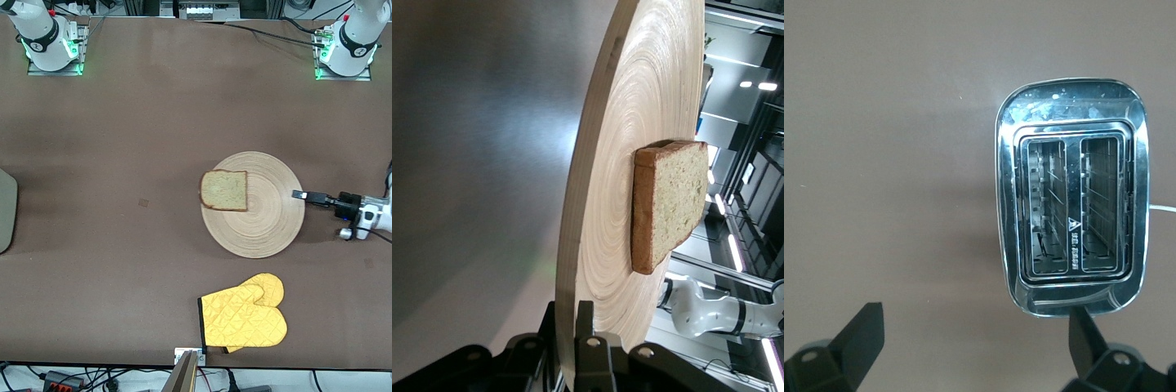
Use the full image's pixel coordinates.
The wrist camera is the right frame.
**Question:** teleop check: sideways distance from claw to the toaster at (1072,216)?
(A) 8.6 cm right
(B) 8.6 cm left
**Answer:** A

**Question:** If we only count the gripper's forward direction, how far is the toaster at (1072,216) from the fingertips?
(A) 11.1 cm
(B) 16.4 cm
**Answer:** B

